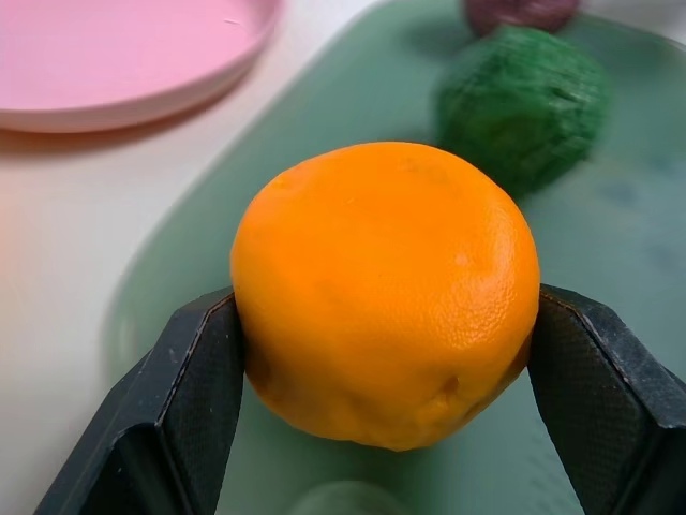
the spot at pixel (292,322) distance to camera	75 mm.
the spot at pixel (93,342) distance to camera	131 mm.
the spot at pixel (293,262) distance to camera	78 mm.
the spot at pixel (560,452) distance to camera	79 mm.
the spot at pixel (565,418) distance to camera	77 mm.
